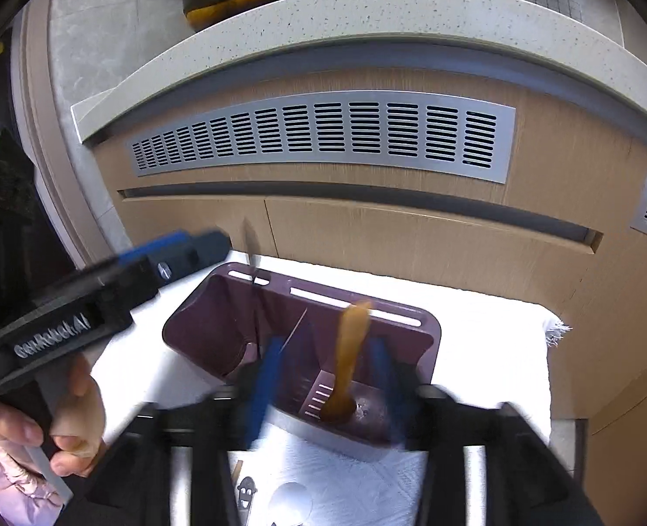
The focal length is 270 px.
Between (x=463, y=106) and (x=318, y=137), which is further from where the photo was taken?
(x=318, y=137)

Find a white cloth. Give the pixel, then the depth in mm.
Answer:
(494, 359), 230 mm

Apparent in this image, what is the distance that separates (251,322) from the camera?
0.779 feet

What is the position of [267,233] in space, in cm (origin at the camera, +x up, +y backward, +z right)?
(4.4, -39.1, -8.3)

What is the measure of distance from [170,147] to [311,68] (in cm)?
26.4

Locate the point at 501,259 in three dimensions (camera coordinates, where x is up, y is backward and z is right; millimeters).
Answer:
(5, -269, 211)

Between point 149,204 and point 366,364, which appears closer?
point 366,364

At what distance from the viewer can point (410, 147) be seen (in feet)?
0.780

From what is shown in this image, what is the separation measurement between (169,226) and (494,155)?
21.92 inches

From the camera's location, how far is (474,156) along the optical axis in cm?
21.5

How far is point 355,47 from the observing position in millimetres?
190

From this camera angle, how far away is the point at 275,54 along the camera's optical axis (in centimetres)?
21.1

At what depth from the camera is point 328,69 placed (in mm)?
214

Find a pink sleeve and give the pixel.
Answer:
(10,472)

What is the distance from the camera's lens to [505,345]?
23.9 cm

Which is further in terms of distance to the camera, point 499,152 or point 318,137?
point 318,137

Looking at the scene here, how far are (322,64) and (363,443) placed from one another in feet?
1.003

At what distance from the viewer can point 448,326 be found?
0.899 feet

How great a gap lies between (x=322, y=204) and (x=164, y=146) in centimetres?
28.5

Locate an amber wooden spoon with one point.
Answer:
(350,350)

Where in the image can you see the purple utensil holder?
(424, 355)

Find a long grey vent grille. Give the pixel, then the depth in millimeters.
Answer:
(324, 132), 261 millimeters
